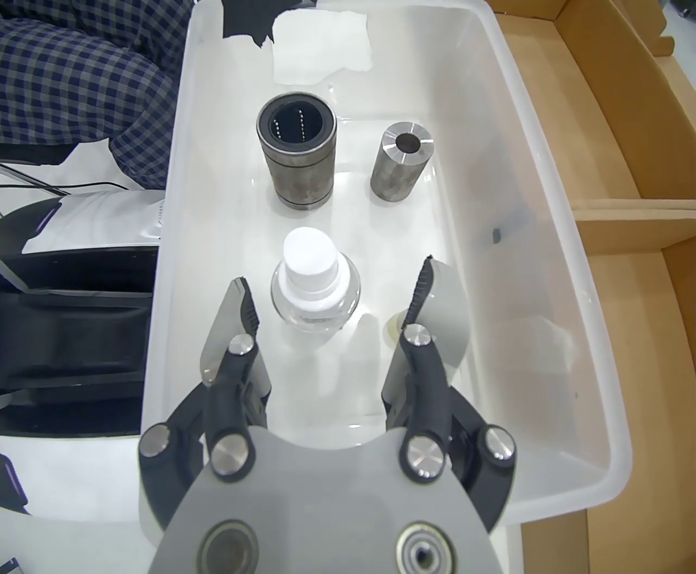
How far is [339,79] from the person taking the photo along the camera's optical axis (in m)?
0.210

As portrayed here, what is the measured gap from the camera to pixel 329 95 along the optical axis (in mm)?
224

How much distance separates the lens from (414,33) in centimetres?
17.9

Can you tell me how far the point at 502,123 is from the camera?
151mm

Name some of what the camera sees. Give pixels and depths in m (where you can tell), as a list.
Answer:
- black bore (297,158): 0.160 m
- clear plastic bin (536,180)

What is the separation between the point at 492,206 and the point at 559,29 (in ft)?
1.175

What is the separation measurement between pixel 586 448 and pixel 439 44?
0.891 feet

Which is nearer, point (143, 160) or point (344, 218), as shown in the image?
point (344, 218)

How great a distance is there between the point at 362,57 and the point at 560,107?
9.24 inches

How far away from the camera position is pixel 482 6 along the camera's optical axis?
0.519 ft

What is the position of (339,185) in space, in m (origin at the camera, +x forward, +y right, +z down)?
(0.233, 0.002, -0.085)

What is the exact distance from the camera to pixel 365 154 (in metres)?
0.241

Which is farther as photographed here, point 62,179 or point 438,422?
point 62,179

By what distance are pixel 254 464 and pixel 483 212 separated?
7.62 inches

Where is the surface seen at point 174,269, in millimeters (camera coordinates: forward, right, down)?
(119, -74, -5)

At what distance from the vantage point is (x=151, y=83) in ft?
1.221

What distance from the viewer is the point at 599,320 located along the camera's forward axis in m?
0.106

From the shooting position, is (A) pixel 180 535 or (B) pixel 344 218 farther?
(B) pixel 344 218
